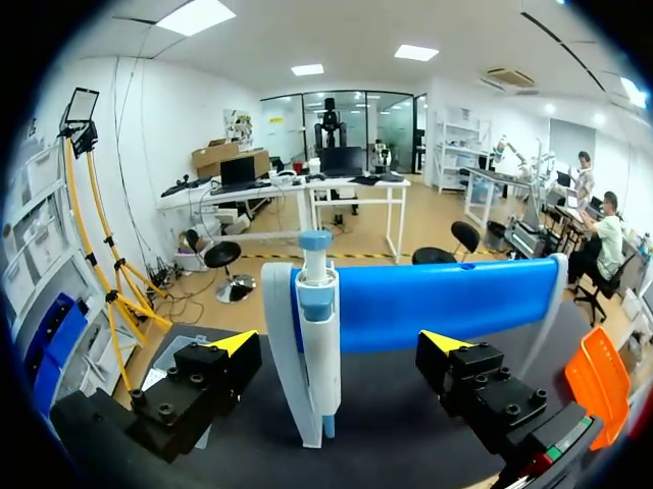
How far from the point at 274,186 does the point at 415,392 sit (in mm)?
1567

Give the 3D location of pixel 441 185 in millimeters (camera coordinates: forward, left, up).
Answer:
(3818, -2070, 1382)

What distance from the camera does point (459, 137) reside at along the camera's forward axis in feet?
11.227

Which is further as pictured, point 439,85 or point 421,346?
point 439,85

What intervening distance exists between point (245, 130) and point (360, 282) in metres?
4.884

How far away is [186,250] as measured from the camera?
1796mm

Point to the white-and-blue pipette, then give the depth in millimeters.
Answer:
(317, 341), 122 millimeters

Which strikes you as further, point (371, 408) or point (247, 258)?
point (247, 258)

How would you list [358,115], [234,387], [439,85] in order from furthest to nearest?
[358,115]
[439,85]
[234,387]

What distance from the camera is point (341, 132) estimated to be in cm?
258.8

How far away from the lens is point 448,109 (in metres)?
3.165

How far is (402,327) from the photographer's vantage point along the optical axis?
153 millimetres

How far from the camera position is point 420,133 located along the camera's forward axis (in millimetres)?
4644

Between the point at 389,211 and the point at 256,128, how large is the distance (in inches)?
166.18

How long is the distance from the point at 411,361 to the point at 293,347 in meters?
0.289

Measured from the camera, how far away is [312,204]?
1.631 metres

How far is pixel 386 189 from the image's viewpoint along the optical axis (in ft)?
12.872

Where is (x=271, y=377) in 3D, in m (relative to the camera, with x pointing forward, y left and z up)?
(0.329, 0.116, -0.218)
